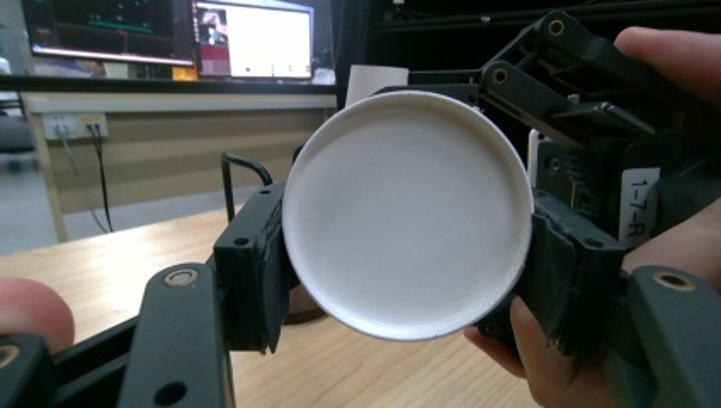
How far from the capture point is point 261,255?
0.08 metres

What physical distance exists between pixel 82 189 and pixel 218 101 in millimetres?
584

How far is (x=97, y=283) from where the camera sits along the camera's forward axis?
332mm

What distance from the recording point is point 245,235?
0.08m

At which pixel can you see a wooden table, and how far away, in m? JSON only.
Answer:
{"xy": [102, 272], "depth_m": 0.348}

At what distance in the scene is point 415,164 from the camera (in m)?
0.09

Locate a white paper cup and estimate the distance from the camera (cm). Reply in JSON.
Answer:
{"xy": [408, 216], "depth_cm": 8.9}

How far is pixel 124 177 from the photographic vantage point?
1344 millimetres

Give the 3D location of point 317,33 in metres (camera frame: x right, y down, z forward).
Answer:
(-0.234, -0.957, 2.066)

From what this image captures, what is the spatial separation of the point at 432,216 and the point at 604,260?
0.117 feet

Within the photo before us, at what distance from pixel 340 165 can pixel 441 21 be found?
1.25m

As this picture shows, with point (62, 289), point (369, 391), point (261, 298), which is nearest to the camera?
point (261, 298)

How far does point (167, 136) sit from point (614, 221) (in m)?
1.55

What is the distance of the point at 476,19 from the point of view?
1.09 meters

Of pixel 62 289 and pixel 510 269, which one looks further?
pixel 62 289

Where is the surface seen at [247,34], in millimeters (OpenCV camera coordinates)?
(-558, -844, 1837)

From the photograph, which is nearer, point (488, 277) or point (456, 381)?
point (488, 277)

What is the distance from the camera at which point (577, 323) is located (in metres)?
0.07

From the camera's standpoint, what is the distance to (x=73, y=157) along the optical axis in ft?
4.02
